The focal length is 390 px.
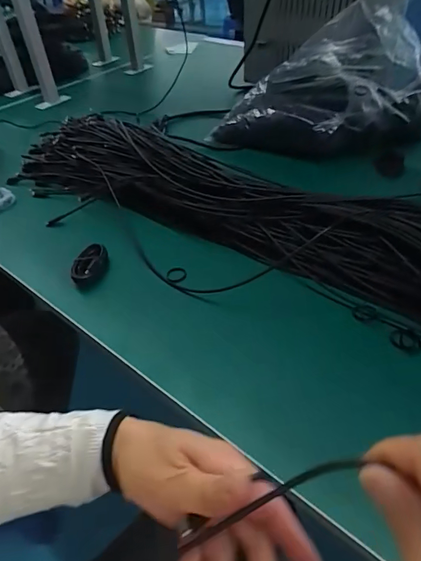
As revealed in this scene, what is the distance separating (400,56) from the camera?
73.6 centimetres

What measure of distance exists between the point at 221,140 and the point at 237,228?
0.336 meters

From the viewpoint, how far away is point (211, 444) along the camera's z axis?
24.4cm

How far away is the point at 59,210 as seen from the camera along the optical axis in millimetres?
669

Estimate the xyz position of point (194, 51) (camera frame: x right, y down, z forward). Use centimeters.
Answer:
(-5.3, -78.7, 133.6)

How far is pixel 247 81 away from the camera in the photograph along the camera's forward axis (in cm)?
102.7

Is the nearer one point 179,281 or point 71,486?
point 71,486

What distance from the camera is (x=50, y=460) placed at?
0.884 feet

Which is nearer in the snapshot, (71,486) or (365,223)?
(71,486)

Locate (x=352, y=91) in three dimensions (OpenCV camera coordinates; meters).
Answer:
(0.264, -0.352, 0.728)

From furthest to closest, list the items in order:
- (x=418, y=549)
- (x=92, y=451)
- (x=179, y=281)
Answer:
(x=179, y=281), (x=92, y=451), (x=418, y=549)

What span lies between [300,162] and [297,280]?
12.05 inches

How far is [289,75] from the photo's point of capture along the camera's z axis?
80.6cm

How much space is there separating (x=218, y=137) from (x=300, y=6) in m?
0.345

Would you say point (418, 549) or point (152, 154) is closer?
point (418, 549)

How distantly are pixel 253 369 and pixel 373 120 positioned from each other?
1.672 feet

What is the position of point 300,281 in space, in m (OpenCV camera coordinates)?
(0.118, 0.001, 0.511)

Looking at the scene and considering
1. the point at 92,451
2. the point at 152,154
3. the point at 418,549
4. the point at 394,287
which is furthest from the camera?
the point at 152,154

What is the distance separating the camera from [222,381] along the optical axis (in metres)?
0.576

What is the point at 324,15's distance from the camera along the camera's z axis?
85.7cm

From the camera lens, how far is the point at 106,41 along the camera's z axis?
1.597 m

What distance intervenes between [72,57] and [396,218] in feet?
3.997

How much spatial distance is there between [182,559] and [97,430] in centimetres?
9.5
